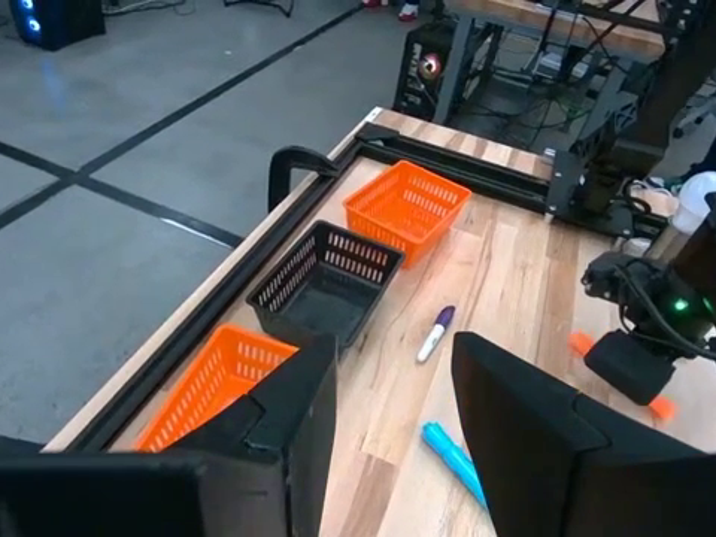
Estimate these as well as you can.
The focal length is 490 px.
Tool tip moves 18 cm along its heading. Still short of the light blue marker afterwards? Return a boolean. true
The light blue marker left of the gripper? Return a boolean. false
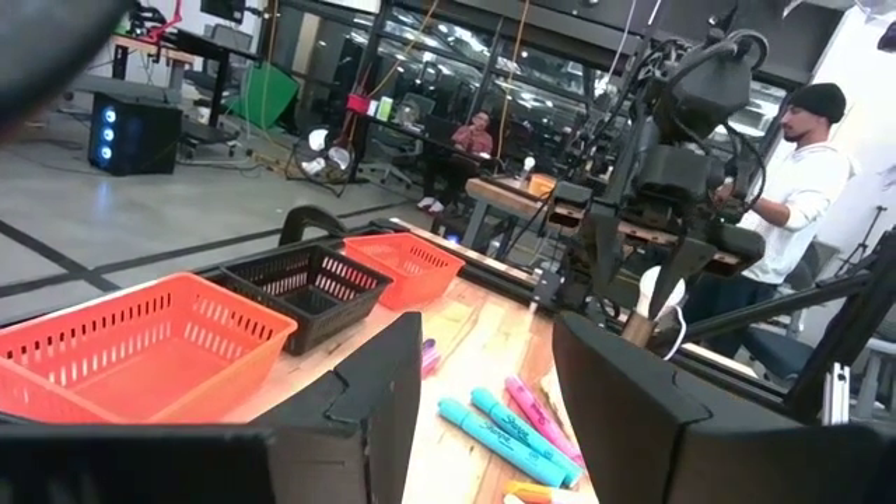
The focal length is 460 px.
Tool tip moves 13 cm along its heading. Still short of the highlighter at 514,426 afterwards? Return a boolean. true
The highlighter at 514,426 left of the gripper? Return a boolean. false
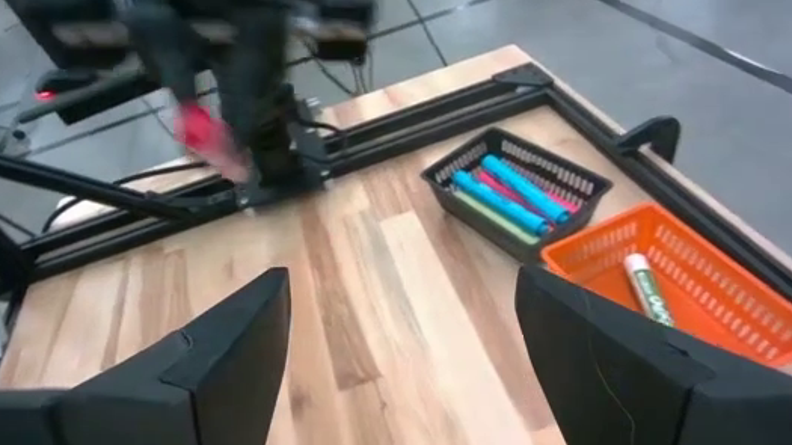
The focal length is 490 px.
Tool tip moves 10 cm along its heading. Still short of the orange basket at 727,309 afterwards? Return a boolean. true
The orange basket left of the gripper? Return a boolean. false
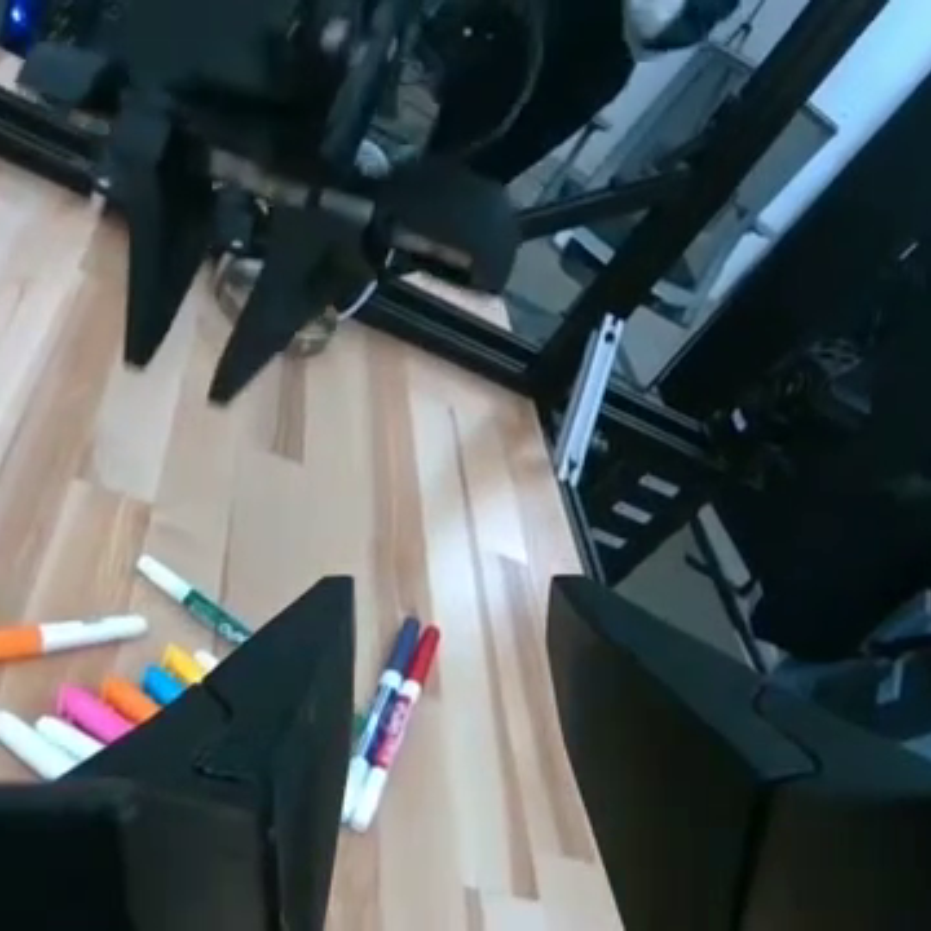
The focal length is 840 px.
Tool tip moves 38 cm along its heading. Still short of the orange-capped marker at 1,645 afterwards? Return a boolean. false
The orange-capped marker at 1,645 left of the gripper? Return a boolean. true
